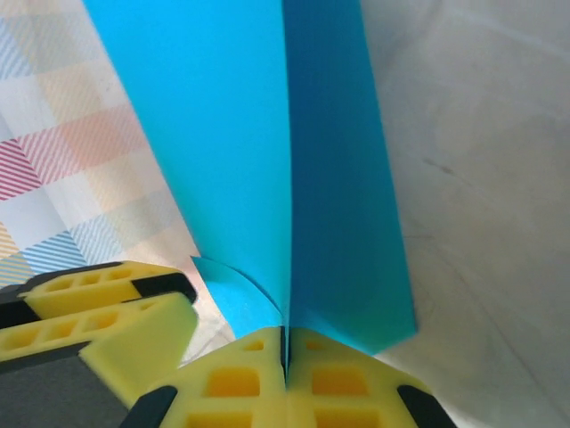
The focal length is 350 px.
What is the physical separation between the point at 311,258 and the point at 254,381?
0.03 metres

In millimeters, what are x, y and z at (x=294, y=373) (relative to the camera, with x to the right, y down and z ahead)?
(3, 31, 67)

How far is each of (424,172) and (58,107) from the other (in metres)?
0.25

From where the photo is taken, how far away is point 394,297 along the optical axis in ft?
0.24

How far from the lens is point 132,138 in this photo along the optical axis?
15.2cm

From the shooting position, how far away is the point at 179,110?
10.1 cm

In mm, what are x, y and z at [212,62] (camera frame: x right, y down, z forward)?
(-15, -34, 79)

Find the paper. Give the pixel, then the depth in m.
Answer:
[232, 135], 0.087 m

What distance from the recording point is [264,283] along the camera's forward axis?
0.370 feet

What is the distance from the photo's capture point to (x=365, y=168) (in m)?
0.06

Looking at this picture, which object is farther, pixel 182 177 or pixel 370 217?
pixel 182 177

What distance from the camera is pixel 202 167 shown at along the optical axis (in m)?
0.11

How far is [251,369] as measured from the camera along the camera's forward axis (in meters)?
0.07

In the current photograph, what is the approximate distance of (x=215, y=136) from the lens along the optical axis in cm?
9.4

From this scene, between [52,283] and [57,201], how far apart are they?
0.44 metres

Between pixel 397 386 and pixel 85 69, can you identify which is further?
pixel 85 69

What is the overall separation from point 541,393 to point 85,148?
0.25 m

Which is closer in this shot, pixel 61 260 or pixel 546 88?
pixel 546 88
